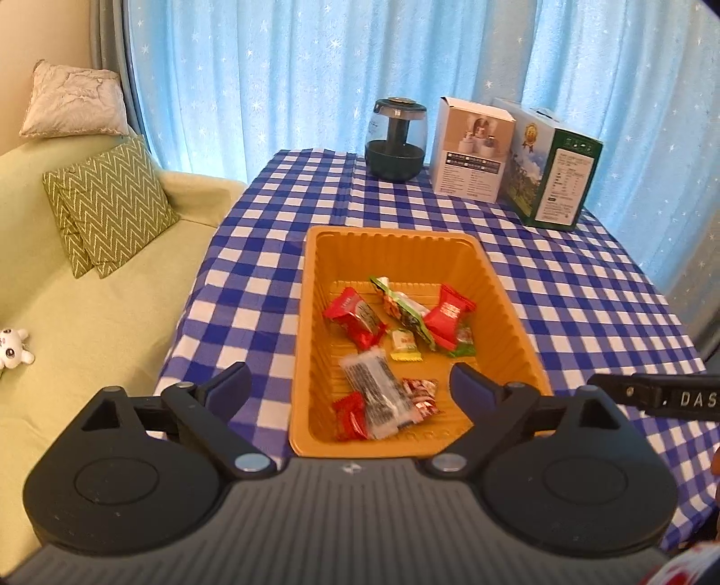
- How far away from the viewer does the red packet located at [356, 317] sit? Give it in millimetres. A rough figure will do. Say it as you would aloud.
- three hundred twenty-nine millimetres
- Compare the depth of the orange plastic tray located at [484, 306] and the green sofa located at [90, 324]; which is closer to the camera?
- the orange plastic tray
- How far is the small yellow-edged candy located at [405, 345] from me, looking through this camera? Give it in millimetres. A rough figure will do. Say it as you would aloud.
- three hundred thirty-eight millimetres
